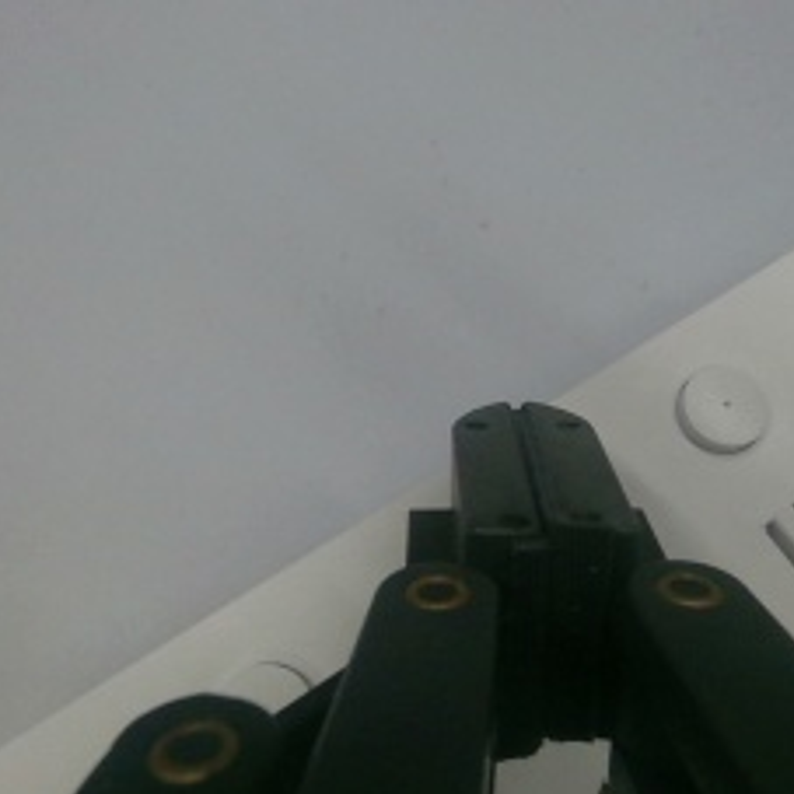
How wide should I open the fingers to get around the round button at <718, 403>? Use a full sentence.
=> Width-wise, the round button at <718, 403> comes in at 0.6 in.
